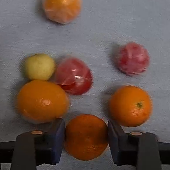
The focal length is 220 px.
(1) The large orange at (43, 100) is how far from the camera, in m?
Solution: 0.163 meters
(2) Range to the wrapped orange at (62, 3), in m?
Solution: 0.195 meters
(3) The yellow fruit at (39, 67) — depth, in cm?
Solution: 17.9 centimeters
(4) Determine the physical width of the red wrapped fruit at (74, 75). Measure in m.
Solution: 0.036 meters
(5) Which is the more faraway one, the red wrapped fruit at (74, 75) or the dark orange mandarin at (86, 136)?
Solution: the red wrapped fruit
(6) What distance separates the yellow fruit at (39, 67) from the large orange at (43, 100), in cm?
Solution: 3.1 centimeters
